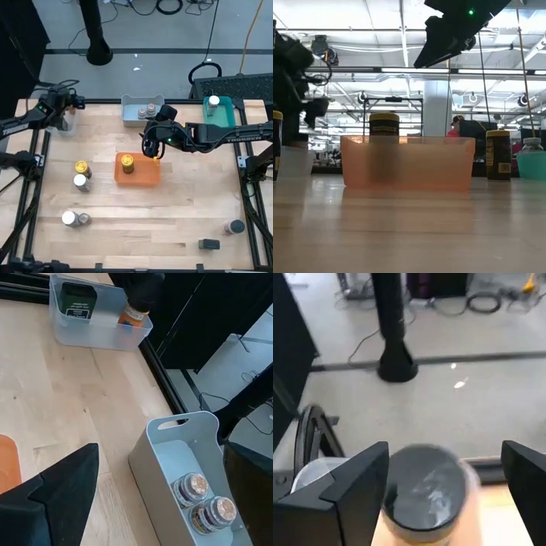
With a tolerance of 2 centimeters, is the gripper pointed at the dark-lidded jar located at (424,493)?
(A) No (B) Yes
(A) No
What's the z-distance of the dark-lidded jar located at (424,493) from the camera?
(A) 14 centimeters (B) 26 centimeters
(A) 14 centimeters
